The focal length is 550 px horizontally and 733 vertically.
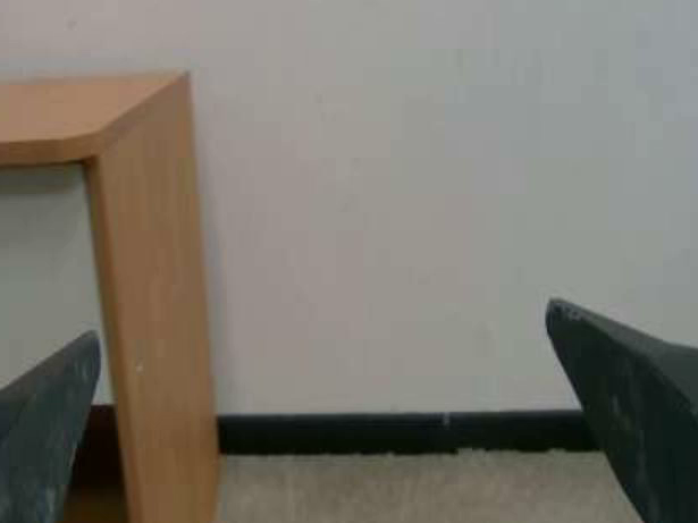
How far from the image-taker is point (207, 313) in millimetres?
756

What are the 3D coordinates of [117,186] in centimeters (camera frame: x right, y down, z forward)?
(-18.2, -4.5, 41.9)

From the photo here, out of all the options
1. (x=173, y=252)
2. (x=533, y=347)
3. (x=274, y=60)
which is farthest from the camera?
(x=533, y=347)

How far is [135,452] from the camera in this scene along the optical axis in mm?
452

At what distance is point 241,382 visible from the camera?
0.856m

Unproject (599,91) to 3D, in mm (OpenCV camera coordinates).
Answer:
(331, -170, 783)

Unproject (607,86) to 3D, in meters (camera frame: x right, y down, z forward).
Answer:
(0.341, -0.174, 0.782)

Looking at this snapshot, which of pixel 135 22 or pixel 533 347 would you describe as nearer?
pixel 135 22

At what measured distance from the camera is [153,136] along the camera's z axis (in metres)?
0.529

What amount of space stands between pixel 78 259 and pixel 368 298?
1.619 ft

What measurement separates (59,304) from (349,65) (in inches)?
17.90

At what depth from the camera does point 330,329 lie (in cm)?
84.3

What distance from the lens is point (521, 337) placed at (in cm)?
87.8

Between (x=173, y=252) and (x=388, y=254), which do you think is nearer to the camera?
(x=173, y=252)

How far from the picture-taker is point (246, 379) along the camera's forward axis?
33.62 inches

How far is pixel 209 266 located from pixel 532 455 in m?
0.558

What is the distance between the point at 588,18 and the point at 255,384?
599mm

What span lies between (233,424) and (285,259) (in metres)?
0.228

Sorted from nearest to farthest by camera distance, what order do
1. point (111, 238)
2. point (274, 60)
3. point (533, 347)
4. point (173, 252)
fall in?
point (111, 238)
point (173, 252)
point (274, 60)
point (533, 347)

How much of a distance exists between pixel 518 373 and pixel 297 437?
0.353 m

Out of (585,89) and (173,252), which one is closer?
(173,252)

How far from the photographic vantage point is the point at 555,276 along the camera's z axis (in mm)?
853

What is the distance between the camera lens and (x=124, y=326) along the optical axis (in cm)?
43.0
